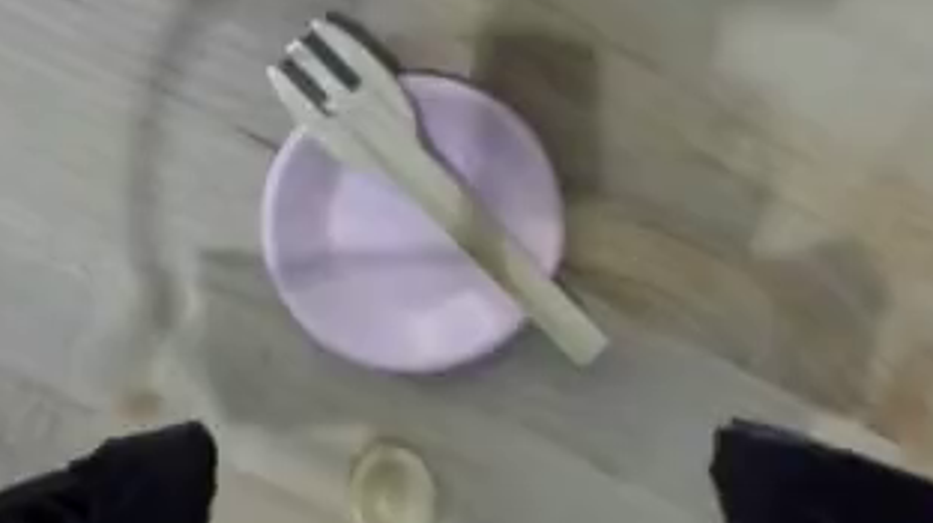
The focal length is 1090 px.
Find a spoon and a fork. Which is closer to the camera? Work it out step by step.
Spoon: pixel (396, 494), depth ≈ 32.8 cm
Fork: pixel (336, 85), depth ≈ 27.3 cm
Comparison: 27.3 < 32.8
Closer: fork
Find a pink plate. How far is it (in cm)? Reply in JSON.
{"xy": [381, 285], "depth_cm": 30.0}
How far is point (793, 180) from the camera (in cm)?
30.0
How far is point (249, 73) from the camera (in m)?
0.29
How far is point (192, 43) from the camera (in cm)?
28.3
